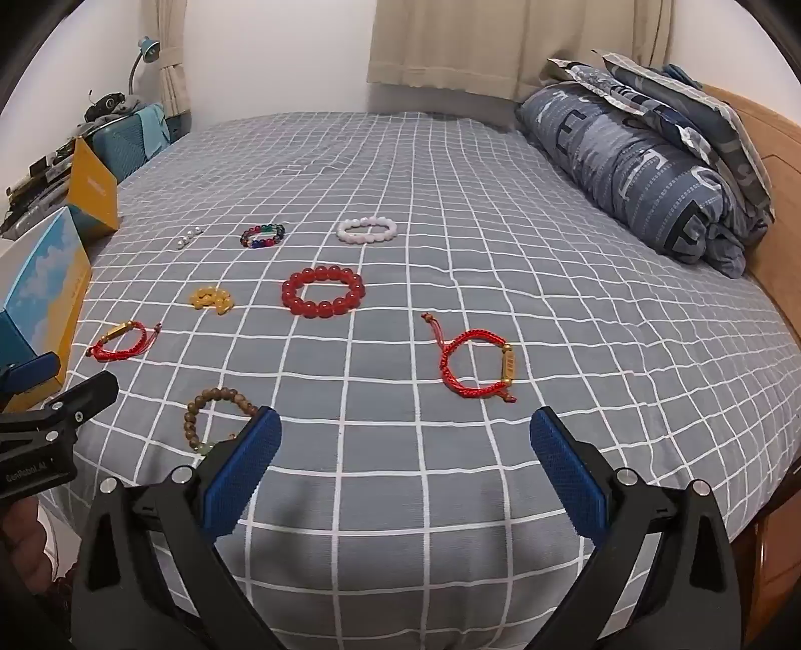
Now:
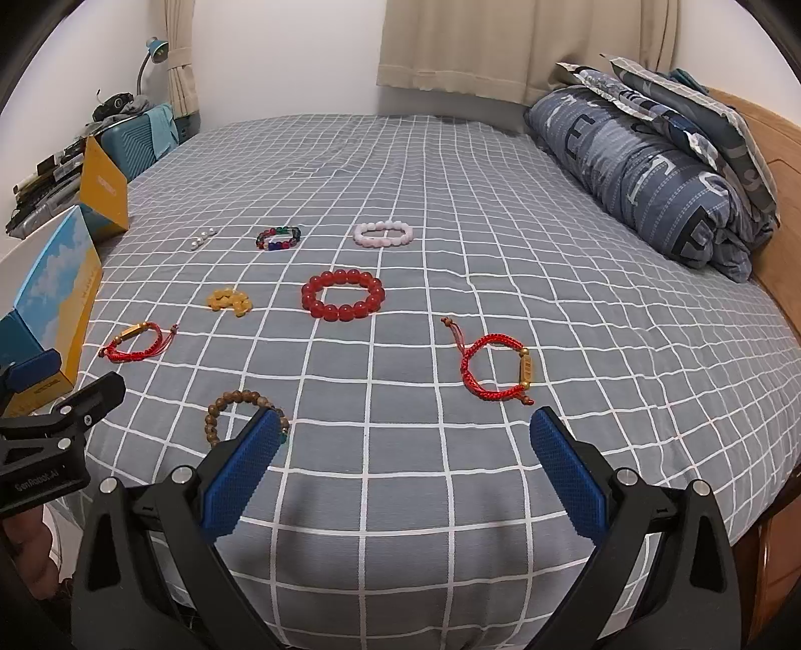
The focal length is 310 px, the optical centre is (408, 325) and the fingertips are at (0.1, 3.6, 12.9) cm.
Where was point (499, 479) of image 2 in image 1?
[478, 479]
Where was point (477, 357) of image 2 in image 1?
[458, 354]
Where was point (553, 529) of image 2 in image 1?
[533, 531]
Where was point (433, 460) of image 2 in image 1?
[409, 459]
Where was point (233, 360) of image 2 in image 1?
[213, 357]
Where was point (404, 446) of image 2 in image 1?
[380, 444]
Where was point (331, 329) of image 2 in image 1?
[310, 326]
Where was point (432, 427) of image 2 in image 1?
[409, 425]
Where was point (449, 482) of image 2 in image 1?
[425, 481]
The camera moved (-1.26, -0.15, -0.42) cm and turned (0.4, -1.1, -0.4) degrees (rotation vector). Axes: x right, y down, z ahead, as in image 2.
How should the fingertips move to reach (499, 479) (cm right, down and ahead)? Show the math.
Match in image 1: (478, 479)
Lens distortion: too large to triangulate
Depth ≈ 17.2 cm
Right of the camera ≈ 5.7 cm
Down from the camera ≈ 9.7 cm
Offset = (right, down, depth) - fingertips = (5.7, 9.7, 17.2) - (0.1, 3.6, 12.9) = (5.6, 6.1, 4.3) cm
Between the fingers? no
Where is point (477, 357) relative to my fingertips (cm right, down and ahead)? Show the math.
Match in image 1: (458, 354)
Lens distortion: too large to triangulate
Depth ≈ 24.9 cm
Right of the camera = (x - centre x) × depth / focal length = (477 - 408) × 24.9 / 310 = 5.5 cm
Down from the camera = (y - centre y) × depth / focal length = (357 - 325) × 24.9 / 310 = 2.6 cm
Offset = (right, down, depth) - fingertips = (5.5, 2.6, 24.9) - (0.1, 3.6, 12.9) = (5.4, -1.0, 12.0) cm
Between the fingers? no
